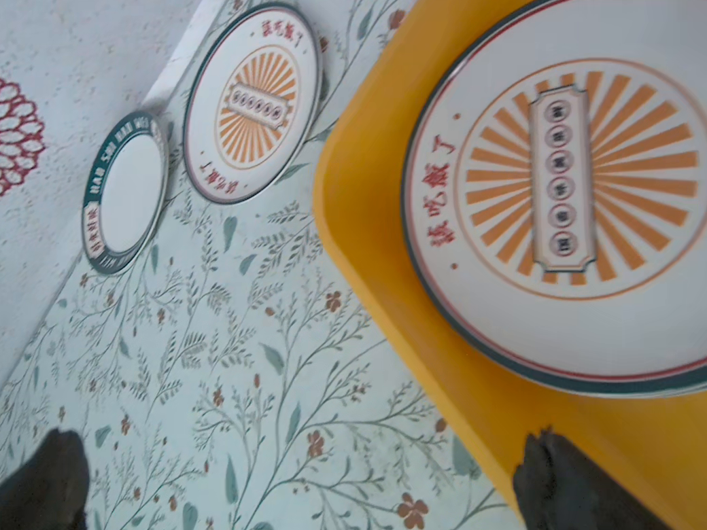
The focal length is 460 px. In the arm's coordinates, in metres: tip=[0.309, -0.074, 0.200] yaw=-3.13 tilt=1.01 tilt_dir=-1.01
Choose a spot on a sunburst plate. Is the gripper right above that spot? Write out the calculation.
Sunburst plate: pixel (633, 185)
Where the gripper would land: (537, 409)
Gap right in the image ≈ 0.058 m
Gap up in the image ≈ 0.089 m
Image right, in the arm's axes = (cos(yaw), sin(yaw)) = (cos(-3.13), sin(-3.13)) = (-1.000, -0.012)
Image up, in the arm's axes = (-sin(yaw), cos(yaw)) = (0.012, -1.000)
Move = gap right × image right + gap up × image up = 0.058 × (-1.000, -0.012) + 0.089 × (0.012, -1.000) = (-0.057, -0.090) m
New position = tip + move = (0.309, -0.074) + (-0.057, -0.090) = (0.252, -0.164) m
Distance to move = √((-0.057)² + (-0.090)²) = 0.107 m
Lined up (within 0.02 m)? 0.107 ≥ 0.02, so no
